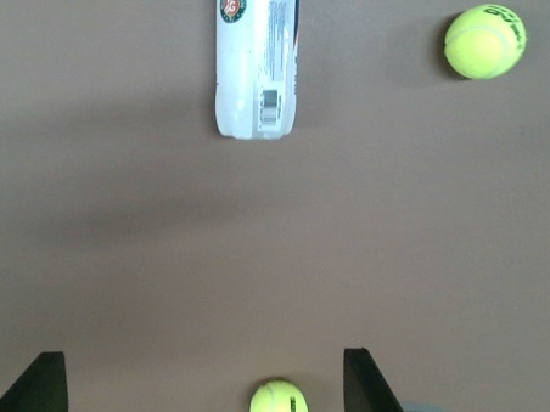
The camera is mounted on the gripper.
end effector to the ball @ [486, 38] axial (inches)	10
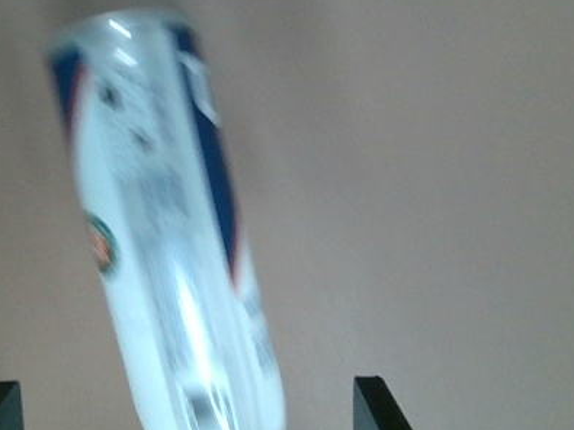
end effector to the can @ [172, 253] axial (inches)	3
